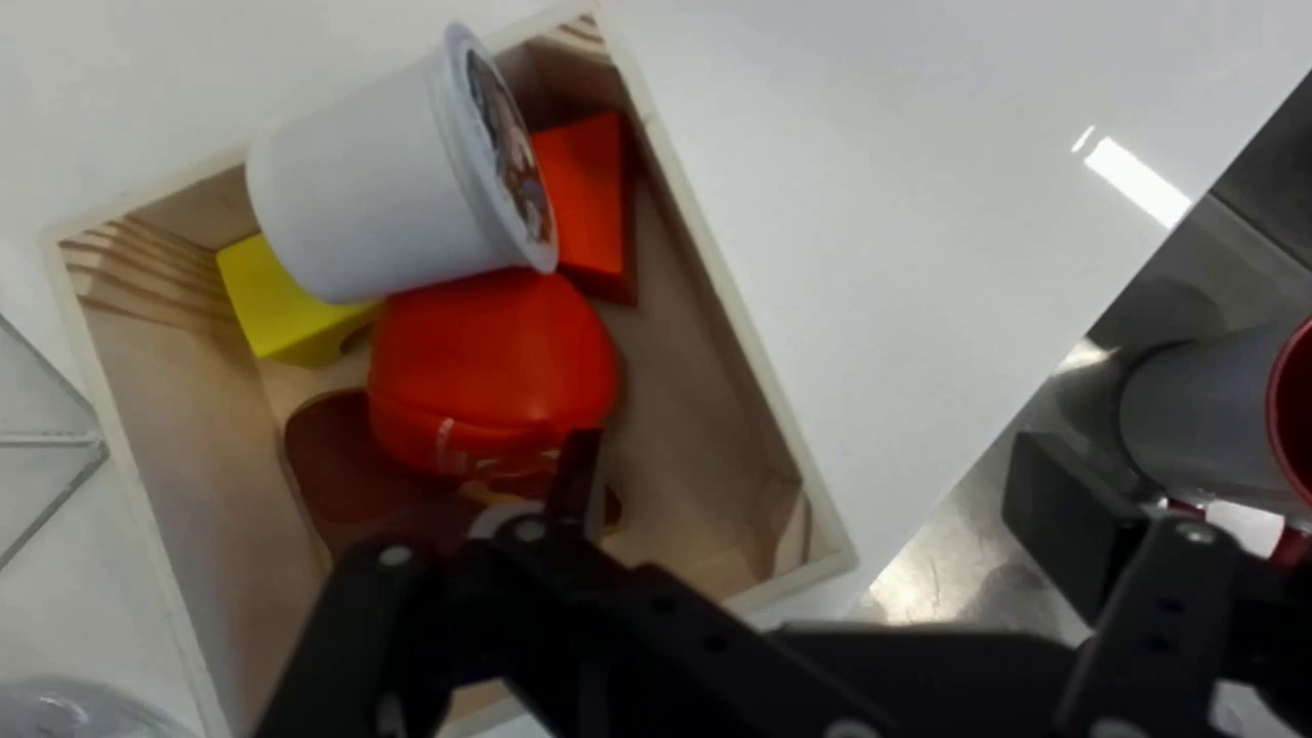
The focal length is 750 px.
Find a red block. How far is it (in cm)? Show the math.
Location: (589, 195)
Edges: (576, 119), (618, 304)
Span in the image = √((618 - 576)² + (304 - 119)²) = 190 px
Real span ≈ 4.8 cm
Distance from the camera = focal length × real span / span in the image = 750 × 4.8 / 190 = 18.9 cm
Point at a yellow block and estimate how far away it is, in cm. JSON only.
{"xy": [293, 313], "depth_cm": 18.4}
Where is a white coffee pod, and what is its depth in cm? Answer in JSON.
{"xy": [380, 186], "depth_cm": 13.6}
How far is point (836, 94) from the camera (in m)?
0.221
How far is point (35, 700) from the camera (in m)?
0.212
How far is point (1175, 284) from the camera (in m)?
0.372
